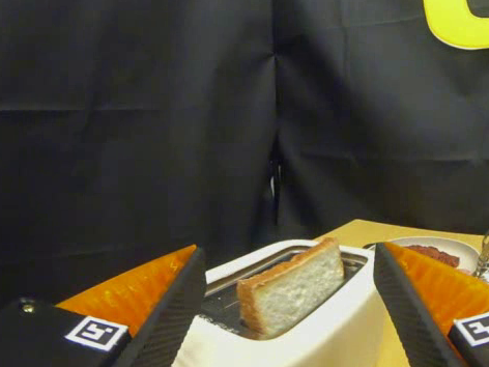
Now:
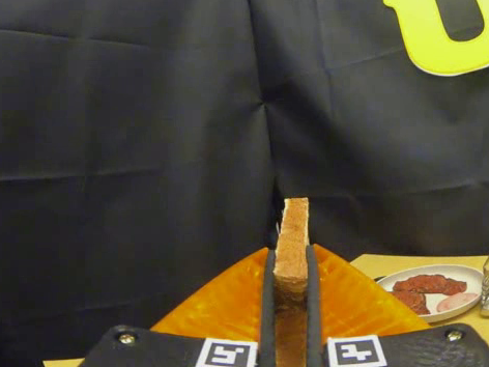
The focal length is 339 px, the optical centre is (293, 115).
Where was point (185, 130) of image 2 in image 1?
[193, 74]
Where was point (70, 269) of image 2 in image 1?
[59, 208]
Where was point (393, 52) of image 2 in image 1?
[412, 18]
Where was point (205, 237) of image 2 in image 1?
[199, 185]
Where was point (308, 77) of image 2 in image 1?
[323, 35]
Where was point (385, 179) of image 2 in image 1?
[388, 144]
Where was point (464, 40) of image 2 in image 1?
[485, 17]
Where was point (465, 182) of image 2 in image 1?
[467, 157]
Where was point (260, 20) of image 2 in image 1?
out of view
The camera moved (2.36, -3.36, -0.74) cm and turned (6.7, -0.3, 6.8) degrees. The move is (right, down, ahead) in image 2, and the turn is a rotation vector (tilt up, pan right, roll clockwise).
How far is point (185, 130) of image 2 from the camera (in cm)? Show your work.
Match in image 1: (193, 74)
Lens distortion: too large to triangulate
Depth ≈ 84.4 cm
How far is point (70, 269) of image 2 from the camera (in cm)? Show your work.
Match in image 1: (59, 208)
Lens distortion: too large to triangulate
Depth ≈ 54.0 cm
